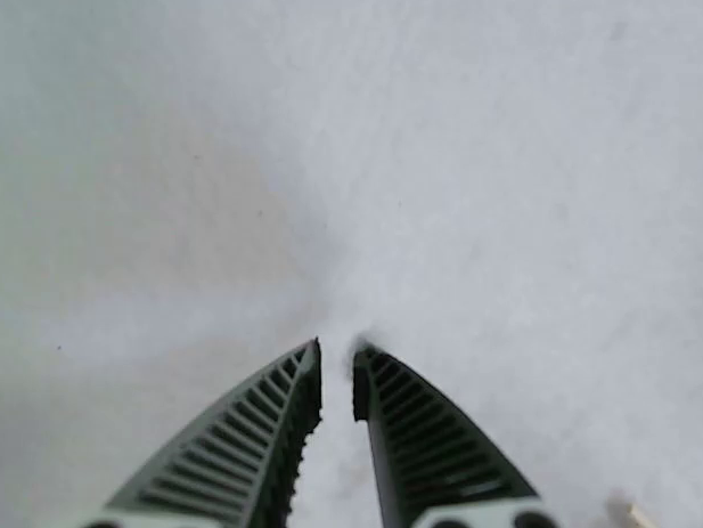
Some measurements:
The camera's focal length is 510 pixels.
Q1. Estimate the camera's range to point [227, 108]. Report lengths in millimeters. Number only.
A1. 138

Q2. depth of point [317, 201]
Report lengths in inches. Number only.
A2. 5.5

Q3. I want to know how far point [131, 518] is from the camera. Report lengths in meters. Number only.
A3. 0.073

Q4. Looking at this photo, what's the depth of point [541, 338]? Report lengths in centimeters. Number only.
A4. 14.6

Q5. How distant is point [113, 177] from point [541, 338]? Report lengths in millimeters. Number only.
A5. 126

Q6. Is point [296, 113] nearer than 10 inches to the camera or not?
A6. yep

